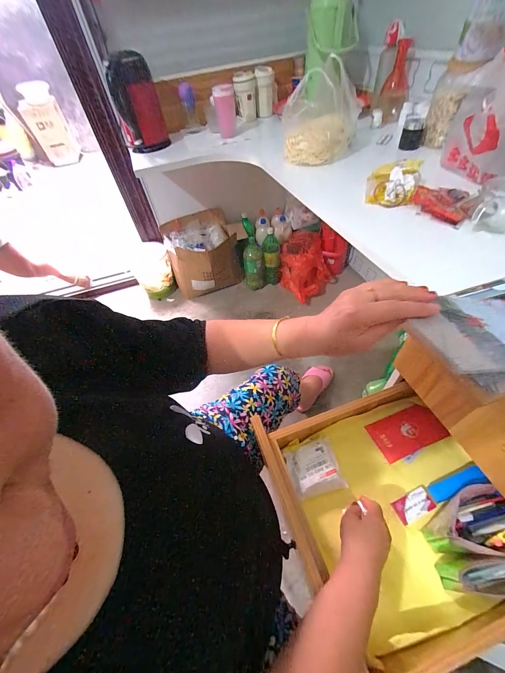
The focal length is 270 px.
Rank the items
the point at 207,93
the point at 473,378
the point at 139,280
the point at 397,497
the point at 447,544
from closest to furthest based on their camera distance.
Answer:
the point at 473,378, the point at 447,544, the point at 397,497, the point at 207,93, the point at 139,280

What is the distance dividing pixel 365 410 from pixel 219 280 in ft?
3.56

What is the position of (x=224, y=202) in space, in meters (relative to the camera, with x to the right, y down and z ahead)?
(-0.147, -0.713, 1.435)

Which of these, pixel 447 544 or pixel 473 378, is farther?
pixel 447 544

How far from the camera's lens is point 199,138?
102.8 cm

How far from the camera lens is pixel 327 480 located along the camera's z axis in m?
0.51

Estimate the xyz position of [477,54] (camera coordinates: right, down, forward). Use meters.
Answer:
(0.559, -0.702, 0.669)

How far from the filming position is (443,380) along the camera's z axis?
43.8cm

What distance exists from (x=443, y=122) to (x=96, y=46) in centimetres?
114.5

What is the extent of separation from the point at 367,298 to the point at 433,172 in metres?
0.76

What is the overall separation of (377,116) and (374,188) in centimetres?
53.5

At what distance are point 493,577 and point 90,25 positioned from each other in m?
1.80

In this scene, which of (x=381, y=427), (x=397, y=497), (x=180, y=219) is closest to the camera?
(x=397, y=497)

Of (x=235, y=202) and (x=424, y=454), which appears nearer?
(x=424, y=454)

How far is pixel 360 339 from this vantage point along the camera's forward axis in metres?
0.31

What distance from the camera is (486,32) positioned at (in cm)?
62.4

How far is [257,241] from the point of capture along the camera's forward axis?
1461mm

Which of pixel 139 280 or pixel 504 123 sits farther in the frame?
pixel 139 280

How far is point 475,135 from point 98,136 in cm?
145.4

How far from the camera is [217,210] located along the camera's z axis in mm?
1474

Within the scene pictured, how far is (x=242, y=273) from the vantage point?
5.006ft

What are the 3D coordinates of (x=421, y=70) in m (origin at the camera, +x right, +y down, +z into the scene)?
(0.562, -0.885, 0.893)

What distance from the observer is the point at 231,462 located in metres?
0.51
